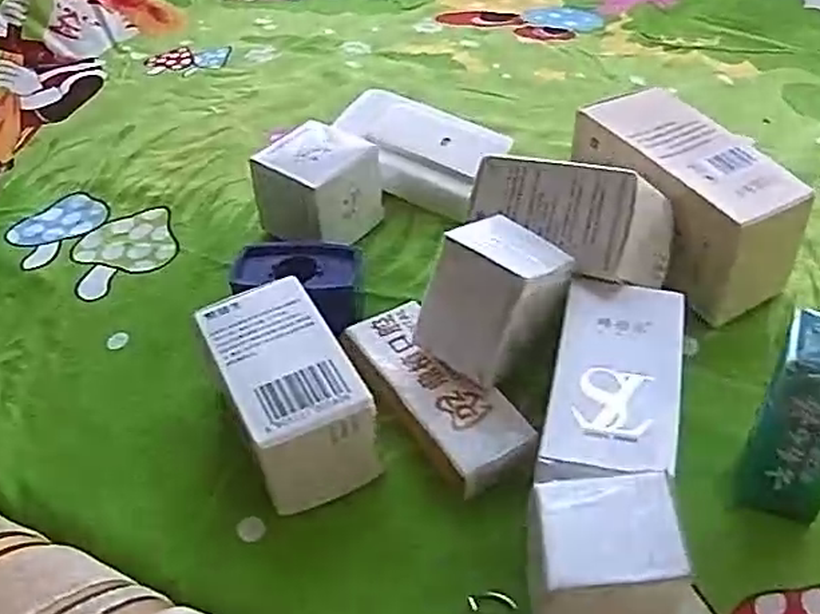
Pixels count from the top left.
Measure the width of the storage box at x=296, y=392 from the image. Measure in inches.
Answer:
Close to 1.5 in.
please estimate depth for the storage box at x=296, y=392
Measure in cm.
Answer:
Around 25.4 cm.
